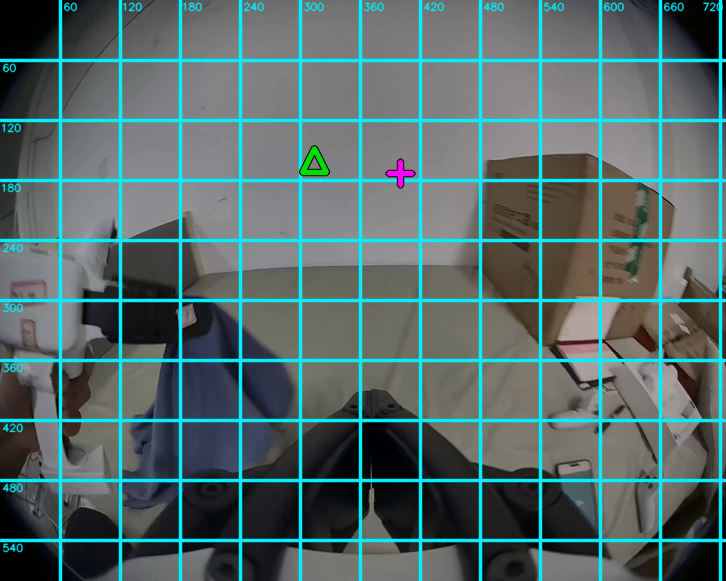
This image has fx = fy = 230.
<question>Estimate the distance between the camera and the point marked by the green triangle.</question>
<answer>35.3 inches.</answer>
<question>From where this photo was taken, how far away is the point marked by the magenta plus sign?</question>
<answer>35.3 inches.</answer>
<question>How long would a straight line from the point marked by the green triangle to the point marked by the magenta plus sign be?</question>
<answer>14.8 inches.</answer>
